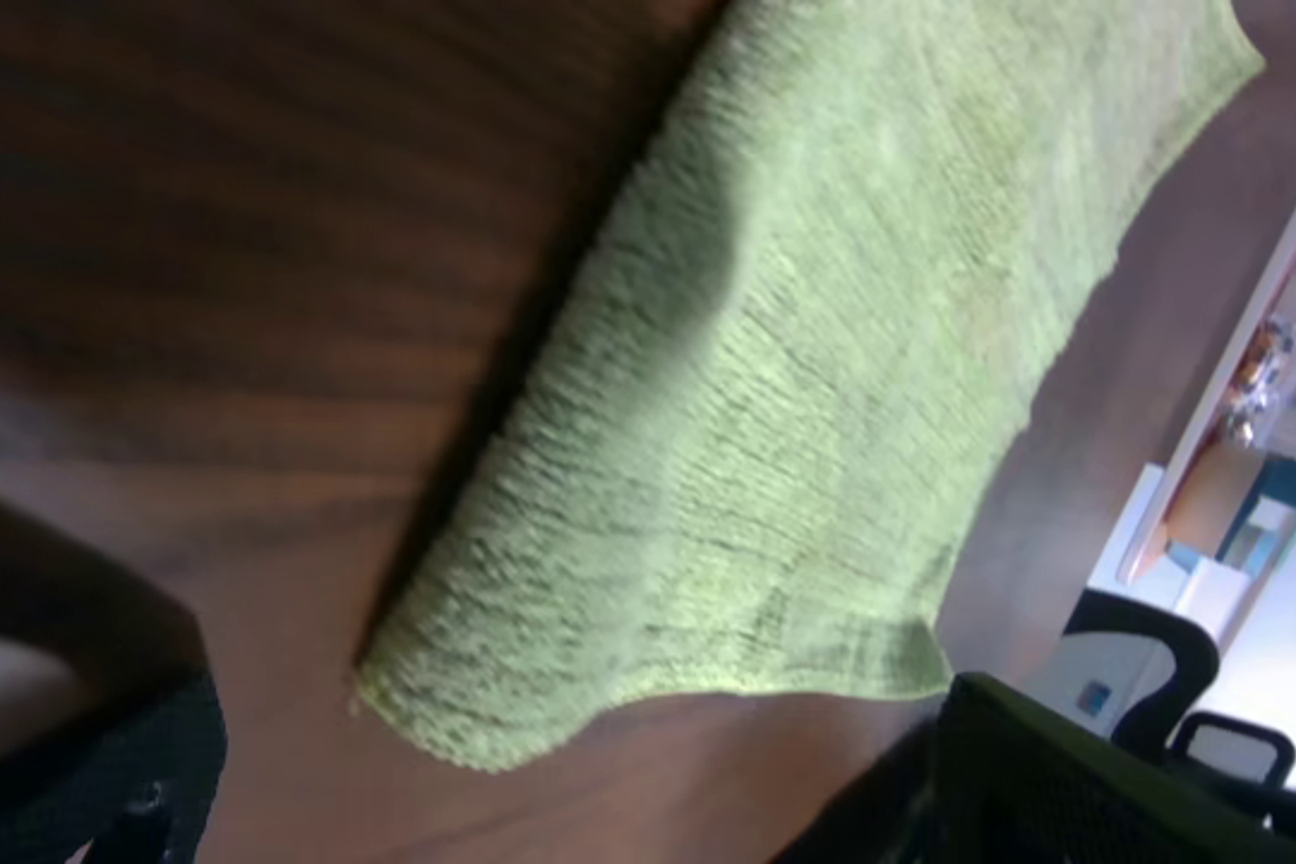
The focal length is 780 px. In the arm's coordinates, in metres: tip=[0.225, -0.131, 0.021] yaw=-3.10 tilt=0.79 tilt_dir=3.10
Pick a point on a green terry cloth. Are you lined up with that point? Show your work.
Green terry cloth: at (913, 147)
Where the gripper would land if it went straight down: (387, 567)
Gap right in the picture ≈ 0.136 m
Gap up in the picture ≈ 0.047 m
Picture right, in the arm's axes = (cos(yaw), sin(yaw)) = (cos(-3.10), sin(-3.10)) = (-0.999, -0.042)
Picture up, in the arm's axes = (-sin(yaw), cos(yaw)) = (0.042, -0.999)
Move = gap right · picture right + gap up · picture up = 0.136 · (-0.999, -0.042) + 0.047 · (0.042, -0.999) = (-0.134, -0.053) m
New position = tip + move = (0.225, -0.131) + (-0.134, -0.053) = (0.091, -0.184) m
Length of the move = √((-0.134)² + (-0.053)²) = 0.144 m
Lined up (within 0.02 m)? 0.144 ≥ 0.02, so no
